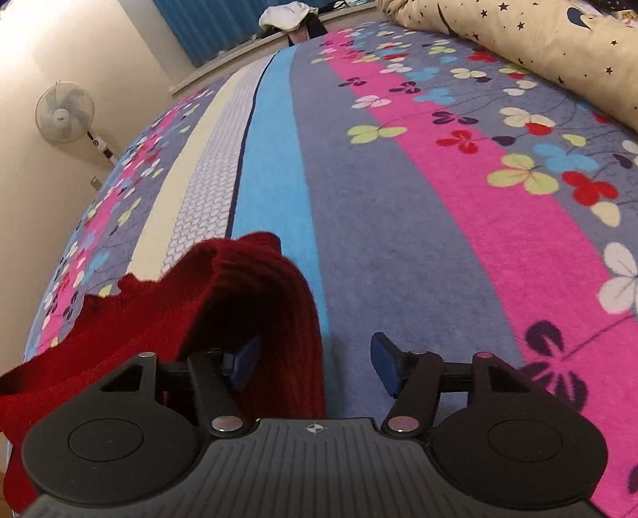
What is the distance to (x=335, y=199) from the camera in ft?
0.998

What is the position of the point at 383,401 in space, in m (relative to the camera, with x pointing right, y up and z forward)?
(0.042, -0.083, 0.168)

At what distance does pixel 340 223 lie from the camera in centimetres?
27.9

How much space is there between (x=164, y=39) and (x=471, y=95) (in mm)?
2309

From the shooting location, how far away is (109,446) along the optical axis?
41 millimetres

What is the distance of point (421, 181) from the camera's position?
27.8 centimetres

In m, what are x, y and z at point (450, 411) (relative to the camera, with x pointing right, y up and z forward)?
(0.072, -0.077, 0.134)

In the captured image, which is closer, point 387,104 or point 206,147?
point 387,104

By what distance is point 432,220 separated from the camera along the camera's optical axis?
24.1 cm

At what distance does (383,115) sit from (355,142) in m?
0.080

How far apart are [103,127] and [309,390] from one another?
90.13 inches

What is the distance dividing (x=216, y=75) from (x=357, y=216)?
6.265 feet

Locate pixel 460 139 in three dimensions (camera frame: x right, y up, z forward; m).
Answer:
(0.172, 0.150, 0.301)

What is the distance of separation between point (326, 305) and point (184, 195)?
1.185ft

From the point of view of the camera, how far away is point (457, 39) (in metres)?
0.555

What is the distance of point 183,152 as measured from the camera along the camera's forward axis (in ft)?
2.068

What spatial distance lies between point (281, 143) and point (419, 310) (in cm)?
35.6

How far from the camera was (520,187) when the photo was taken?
0.743 feet

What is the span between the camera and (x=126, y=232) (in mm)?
484

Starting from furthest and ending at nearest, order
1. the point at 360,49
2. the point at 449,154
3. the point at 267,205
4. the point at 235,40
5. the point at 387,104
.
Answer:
the point at 235,40 → the point at 360,49 → the point at 387,104 → the point at 267,205 → the point at 449,154

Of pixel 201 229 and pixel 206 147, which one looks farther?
pixel 206 147

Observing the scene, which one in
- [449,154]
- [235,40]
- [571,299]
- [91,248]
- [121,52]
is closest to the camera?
[571,299]

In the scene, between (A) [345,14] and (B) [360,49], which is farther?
(A) [345,14]
